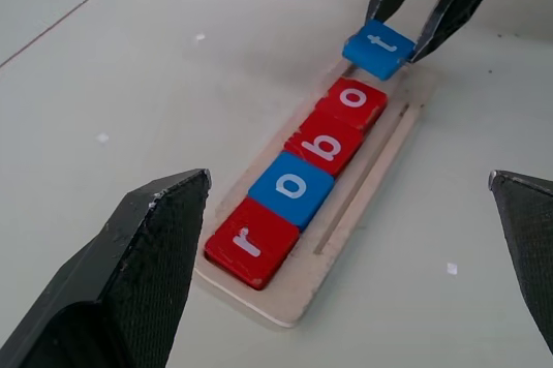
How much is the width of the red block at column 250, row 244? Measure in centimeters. 3.3cm.
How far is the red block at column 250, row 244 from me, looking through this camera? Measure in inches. 7.2in.
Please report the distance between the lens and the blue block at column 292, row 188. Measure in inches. 7.8in.
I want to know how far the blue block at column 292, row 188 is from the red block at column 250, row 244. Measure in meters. 0.034m.
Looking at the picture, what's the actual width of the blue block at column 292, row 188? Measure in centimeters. 3.2cm.
